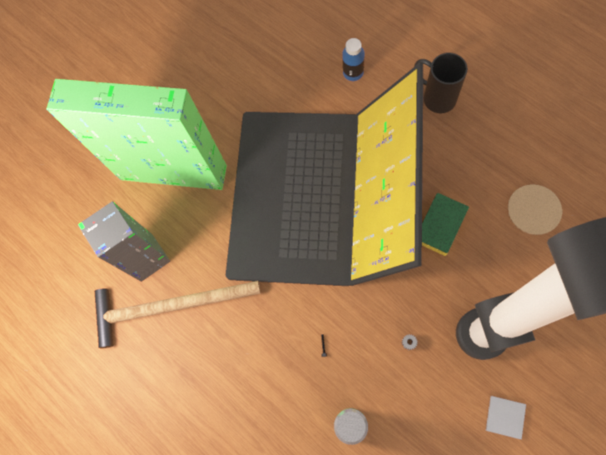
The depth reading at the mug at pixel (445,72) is 1150 mm.
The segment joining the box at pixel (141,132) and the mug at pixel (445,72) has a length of 609 mm.
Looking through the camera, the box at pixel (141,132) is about 942 mm away.
